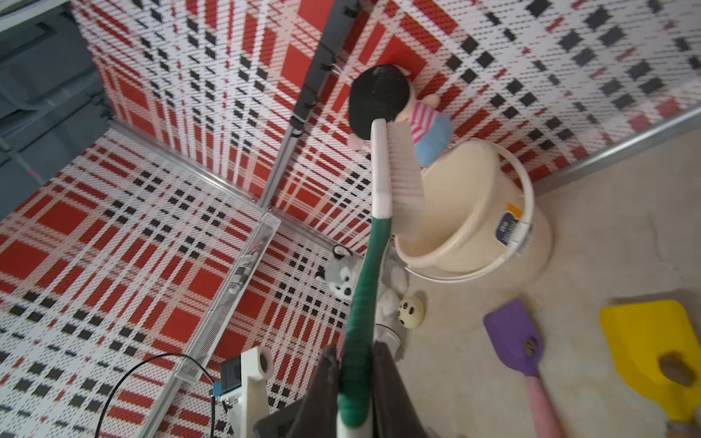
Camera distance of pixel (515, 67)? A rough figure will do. About 0.39 meters
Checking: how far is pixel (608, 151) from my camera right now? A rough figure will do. About 0.40 meters
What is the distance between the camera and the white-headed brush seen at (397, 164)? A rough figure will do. About 0.15 meters
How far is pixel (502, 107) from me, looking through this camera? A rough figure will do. About 0.44 meters
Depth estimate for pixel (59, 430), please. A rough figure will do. About 0.54 meters
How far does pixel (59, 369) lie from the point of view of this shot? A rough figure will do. About 0.57 meters
